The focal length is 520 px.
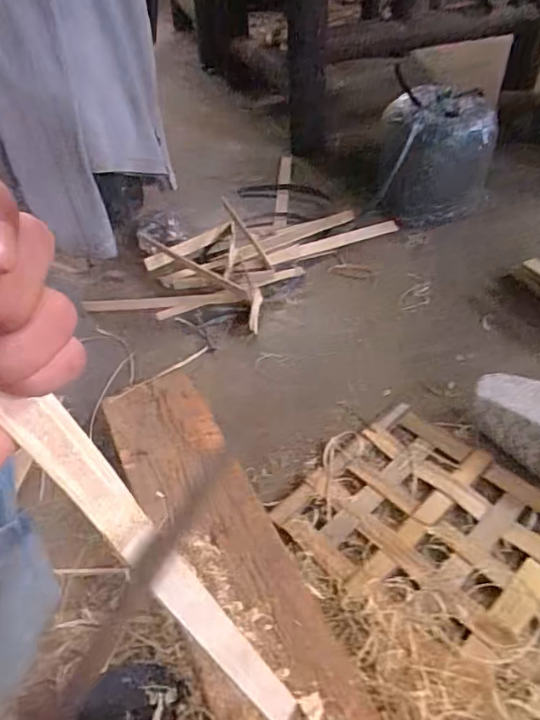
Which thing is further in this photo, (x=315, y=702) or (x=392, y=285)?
(x=392, y=285)

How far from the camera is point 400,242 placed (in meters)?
0.900

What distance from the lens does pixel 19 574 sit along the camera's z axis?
37.4 cm

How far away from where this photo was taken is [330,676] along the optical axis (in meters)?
0.406

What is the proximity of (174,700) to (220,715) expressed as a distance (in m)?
0.047

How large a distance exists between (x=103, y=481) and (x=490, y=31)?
1286 millimetres

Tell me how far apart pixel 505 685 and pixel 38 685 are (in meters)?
0.391

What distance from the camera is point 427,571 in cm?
49.3

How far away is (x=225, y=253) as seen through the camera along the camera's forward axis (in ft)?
2.979

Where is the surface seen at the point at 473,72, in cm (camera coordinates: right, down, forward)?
(49.2, -69.4, 124.5)

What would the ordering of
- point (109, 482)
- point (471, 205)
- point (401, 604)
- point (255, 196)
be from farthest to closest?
point (255, 196) > point (471, 205) > point (401, 604) > point (109, 482)

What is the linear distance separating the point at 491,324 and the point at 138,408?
1.654 ft

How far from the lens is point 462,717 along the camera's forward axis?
0.387m

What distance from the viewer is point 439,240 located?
3.003 feet

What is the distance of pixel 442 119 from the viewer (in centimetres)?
82.0

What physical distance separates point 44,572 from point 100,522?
8.21 inches

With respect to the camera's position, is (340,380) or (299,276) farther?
(299,276)

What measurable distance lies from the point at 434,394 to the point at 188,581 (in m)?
0.455

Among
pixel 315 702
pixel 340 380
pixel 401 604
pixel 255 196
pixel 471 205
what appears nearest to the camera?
pixel 315 702

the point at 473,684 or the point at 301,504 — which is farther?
the point at 301,504

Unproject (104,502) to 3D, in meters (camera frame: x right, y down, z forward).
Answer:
(-0.077, 0.066, 0.239)

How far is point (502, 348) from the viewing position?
0.710 metres

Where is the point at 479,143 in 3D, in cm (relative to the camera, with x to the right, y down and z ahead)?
(33.1, -34.3, 81.6)
